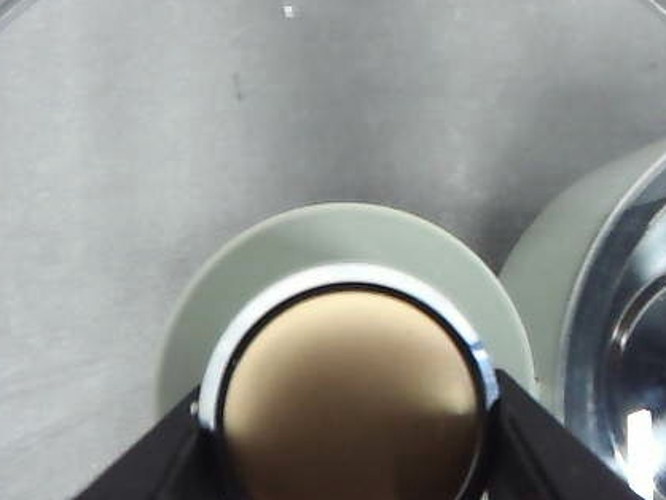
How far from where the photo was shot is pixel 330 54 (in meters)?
0.409

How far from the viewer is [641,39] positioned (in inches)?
15.99

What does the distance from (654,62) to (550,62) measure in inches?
2.32

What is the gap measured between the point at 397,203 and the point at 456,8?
120 mm

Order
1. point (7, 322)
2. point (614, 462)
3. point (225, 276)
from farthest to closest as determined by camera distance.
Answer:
point (7, 322), point (614, 462), point (225, 276)

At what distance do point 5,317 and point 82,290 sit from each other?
0.041 metres

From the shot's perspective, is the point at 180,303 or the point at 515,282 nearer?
the point at 180,303

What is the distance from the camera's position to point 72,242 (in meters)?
0.396

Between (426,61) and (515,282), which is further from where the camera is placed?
(426,61)

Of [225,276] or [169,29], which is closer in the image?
[225,276]

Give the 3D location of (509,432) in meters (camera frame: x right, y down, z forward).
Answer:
(0.025, 0.026, 0.104)

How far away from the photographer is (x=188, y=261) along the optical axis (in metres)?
0.395

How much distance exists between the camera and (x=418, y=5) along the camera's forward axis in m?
0.412

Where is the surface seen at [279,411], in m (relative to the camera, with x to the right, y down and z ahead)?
(-0.008, 0.024, 0.107)

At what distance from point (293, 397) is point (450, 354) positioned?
0.95 inches

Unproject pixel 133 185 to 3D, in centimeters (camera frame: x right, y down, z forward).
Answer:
(-10.9, -3.5, 40.0)

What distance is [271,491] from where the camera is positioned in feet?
0.352

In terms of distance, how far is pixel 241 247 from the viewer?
5.28 inches

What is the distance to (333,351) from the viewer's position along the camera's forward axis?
0.109m

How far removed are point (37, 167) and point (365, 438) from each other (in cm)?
34.5

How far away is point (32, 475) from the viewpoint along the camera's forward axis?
0.381 meters

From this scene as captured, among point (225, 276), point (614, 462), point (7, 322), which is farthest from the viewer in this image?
point (7, 322)

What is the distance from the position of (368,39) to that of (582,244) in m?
0.204
